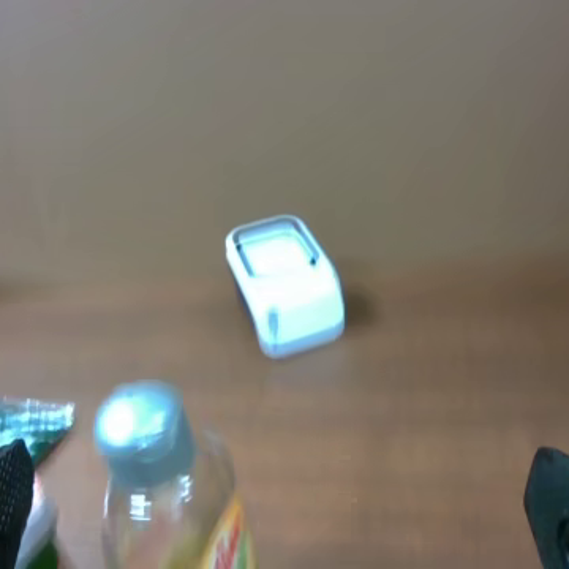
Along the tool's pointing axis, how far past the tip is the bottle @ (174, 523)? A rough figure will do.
It's 2 in.
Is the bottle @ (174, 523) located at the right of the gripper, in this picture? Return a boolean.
false
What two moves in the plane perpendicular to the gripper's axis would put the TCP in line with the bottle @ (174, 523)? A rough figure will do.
Move the gripper 1 in to the left and 3 in down.
